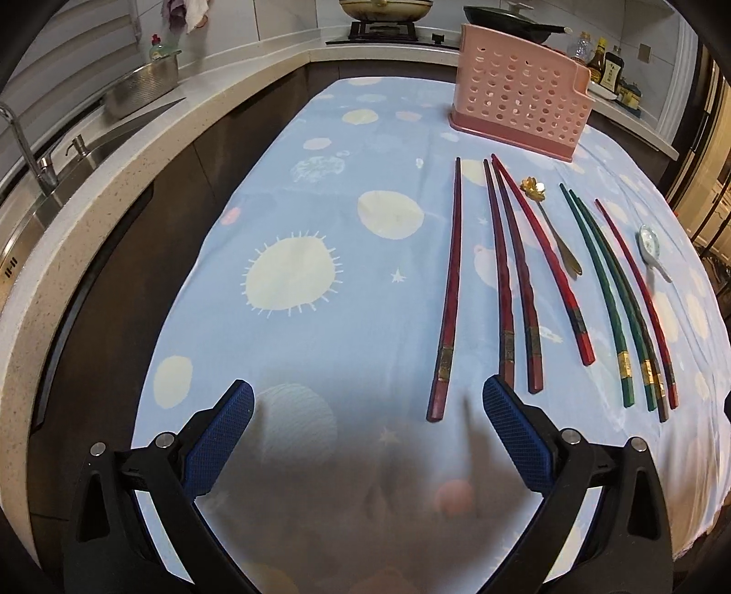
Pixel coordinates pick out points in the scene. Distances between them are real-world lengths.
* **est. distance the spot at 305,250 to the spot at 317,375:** 87 mm.
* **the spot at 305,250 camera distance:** 185 mm.
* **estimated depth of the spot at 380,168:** 237 mm.
